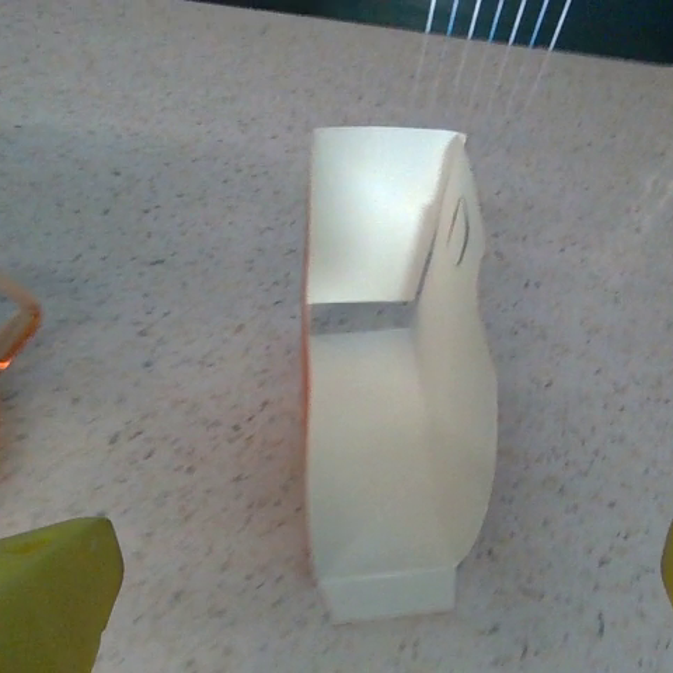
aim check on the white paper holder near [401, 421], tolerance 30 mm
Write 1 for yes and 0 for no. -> 0
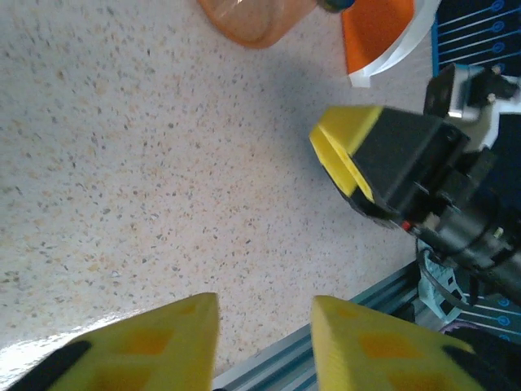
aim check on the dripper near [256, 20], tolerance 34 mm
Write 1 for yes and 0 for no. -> 0
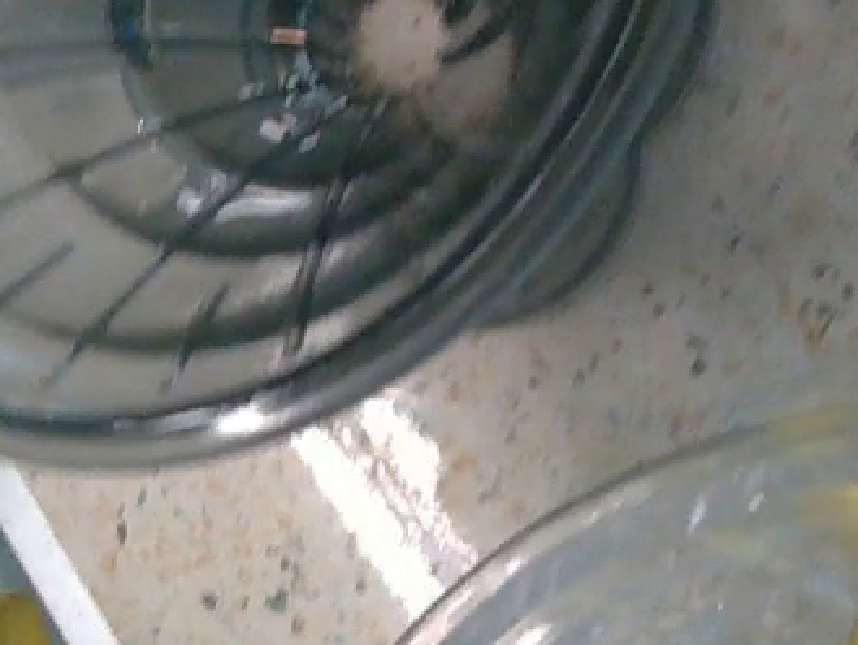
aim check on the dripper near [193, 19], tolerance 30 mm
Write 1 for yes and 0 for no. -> 0
